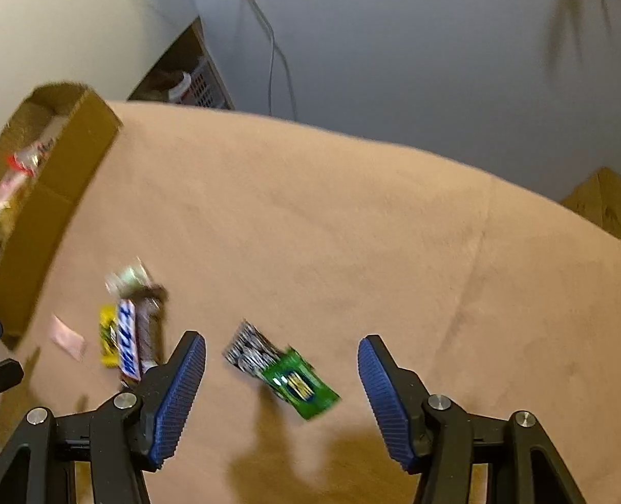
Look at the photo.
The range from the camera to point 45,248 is 21.2 cm.
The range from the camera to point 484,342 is 17.6 cm.
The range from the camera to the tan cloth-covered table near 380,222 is 20.5 cm.
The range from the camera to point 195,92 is 67.2 cm.
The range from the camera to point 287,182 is 21.9 cm.
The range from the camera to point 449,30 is 40.3 cm.
